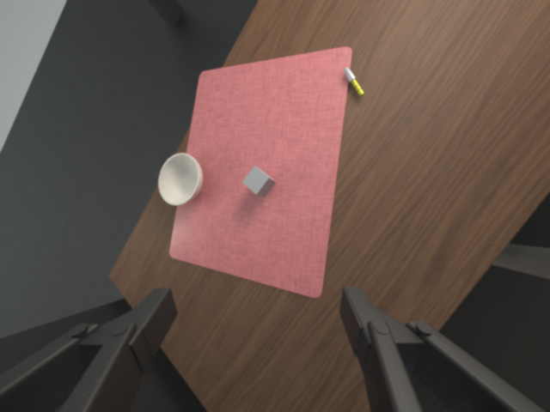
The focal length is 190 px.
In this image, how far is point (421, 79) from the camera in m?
0.273

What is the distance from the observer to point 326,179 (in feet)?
0.995

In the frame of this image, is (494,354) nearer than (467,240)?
No

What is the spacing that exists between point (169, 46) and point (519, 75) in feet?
7.957

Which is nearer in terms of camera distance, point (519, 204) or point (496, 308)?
point (519, 204)

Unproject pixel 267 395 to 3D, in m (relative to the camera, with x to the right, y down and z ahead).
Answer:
(-0.012, 0.302, 0.302)

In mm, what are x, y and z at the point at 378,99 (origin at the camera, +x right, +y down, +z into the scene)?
(159, -164, 290)

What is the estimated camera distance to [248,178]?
31.3 centimetres

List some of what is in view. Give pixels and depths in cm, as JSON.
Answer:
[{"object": "plug", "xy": [352, 81], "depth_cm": 29.7}, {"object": "bowl", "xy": [180, 179], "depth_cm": 40.5}, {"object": "block", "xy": [259, 182], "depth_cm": 30.6}]

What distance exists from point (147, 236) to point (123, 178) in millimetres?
1852

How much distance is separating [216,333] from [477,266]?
0.405 m

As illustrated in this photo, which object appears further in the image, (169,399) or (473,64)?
(169,399)

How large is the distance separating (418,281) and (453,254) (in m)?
0.054

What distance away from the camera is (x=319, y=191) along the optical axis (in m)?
0.306

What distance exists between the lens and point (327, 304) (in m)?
0.286

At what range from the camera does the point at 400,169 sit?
271 millimetres

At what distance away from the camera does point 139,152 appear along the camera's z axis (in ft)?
5.841

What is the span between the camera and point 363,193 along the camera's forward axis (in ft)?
0.932
